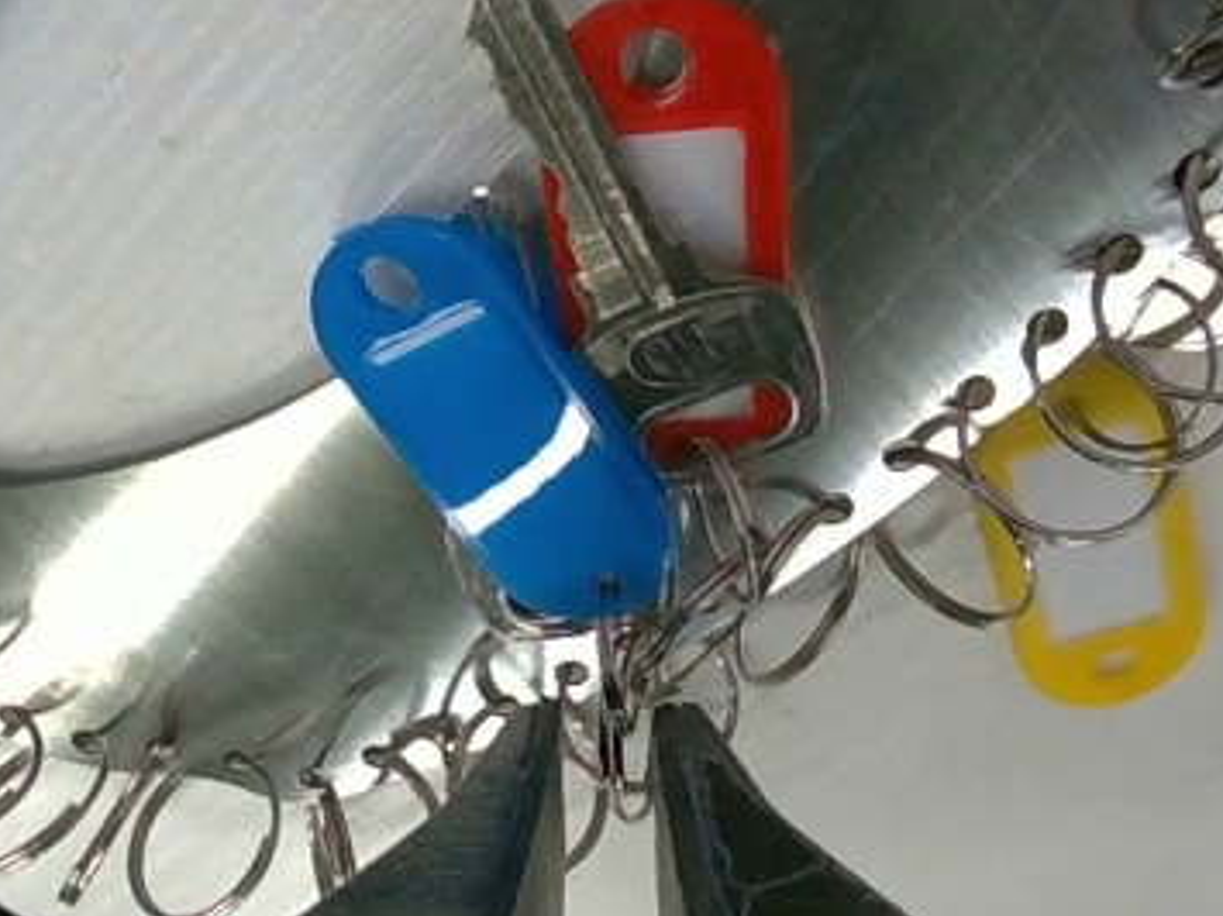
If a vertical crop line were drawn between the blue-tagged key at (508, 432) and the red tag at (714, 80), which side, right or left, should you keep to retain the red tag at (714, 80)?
right
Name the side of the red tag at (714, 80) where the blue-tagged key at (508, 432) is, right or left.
left
